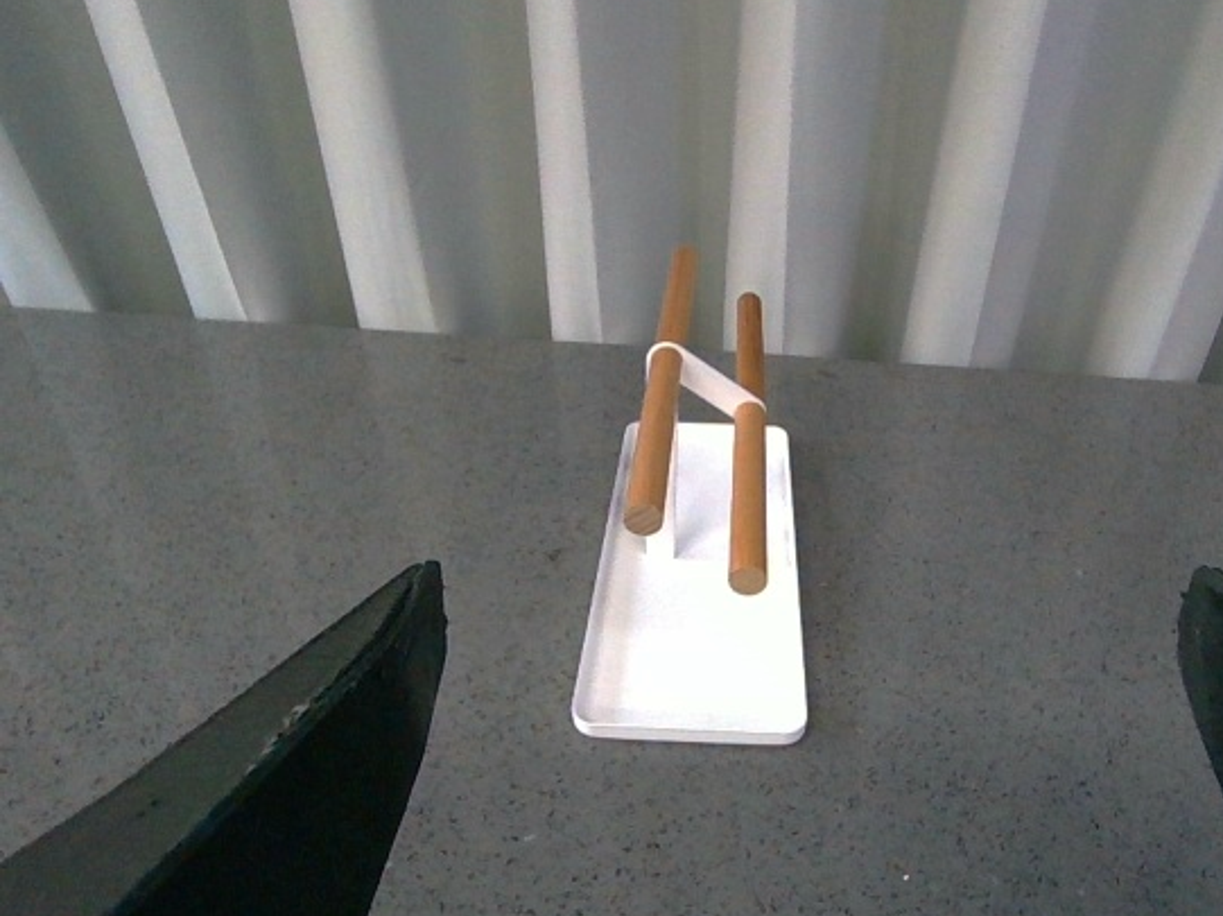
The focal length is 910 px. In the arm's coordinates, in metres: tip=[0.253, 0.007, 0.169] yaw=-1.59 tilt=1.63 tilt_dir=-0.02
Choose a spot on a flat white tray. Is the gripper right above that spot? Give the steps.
Flat white tray: at (690, 670)
Going straight down, the gripper lands: below the picture
Offset right in the picture ≈ -0.018 m
Offset up in the picture ≈ 0.253 m
Picture right, in the arm's axes = (cos(yaw), sin(yaw)) = (cos(-1.59), sin(-1.59)) = (-0.019, -1.000)
Picture up, in the arm's axes = (-sin(yaw), cos(yaw)) = (1.000, -0.019)
Move = offset right × picture right + offset up × picture up = -0.018 × (-0.019, -1.000) + 0.253 × (1.000, -0.019) = (0.253, 0.013) m
Goal = tip + move = (0.253, 0.007) + (0.253, 0.013) = (0.506, 0.020) m
Distance to move = √(0.253² + 0.013²) = 0.253 m
Lined up (within 0.02 m)? 0.253 ≥ 0.02, so no
